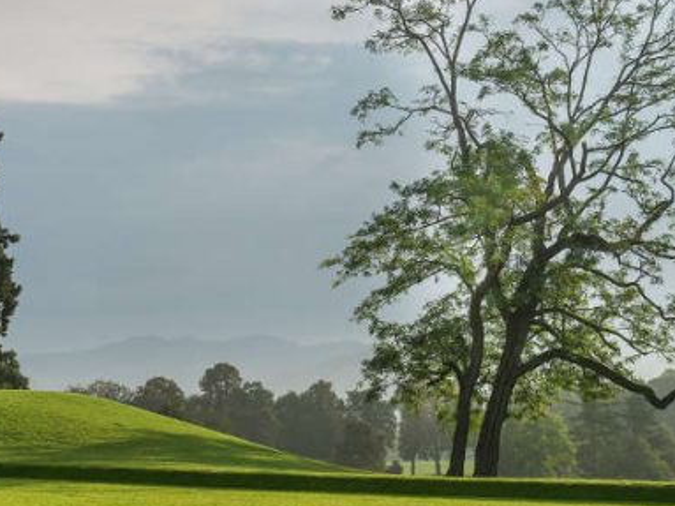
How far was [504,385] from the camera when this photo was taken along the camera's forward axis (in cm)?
5295

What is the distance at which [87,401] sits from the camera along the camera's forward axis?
6382cm

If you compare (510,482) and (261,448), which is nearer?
(510,482)

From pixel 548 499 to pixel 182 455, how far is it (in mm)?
17784

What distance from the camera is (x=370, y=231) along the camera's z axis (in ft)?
168

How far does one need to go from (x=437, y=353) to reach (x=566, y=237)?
22.8 ft

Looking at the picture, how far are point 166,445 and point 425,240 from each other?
1397 centimetres

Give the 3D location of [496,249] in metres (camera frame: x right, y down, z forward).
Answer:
(6.14, -0.13, 50.37)

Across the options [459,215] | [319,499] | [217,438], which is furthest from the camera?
[217,438]

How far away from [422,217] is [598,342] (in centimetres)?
956

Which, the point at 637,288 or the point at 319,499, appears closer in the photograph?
the point at 319,499

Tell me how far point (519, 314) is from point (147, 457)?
1608cm

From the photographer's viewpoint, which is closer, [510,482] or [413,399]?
[510,482]

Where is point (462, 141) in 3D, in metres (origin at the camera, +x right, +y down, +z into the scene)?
(5.26, -4.67, 54.76)

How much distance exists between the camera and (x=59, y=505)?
27.7 m

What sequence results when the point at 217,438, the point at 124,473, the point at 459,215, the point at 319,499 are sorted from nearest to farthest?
the point at 319,499 → the point at 124,473 → the point at 459,215 → the point at 217,438

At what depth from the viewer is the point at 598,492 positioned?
38.4 m

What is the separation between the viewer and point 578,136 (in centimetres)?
5252

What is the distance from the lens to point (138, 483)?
1598 inches

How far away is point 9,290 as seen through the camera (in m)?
64.8

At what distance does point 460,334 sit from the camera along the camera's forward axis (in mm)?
52251

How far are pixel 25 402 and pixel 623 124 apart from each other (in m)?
29.3

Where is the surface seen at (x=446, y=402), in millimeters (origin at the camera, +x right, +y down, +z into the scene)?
(4865, 6684, 57656)
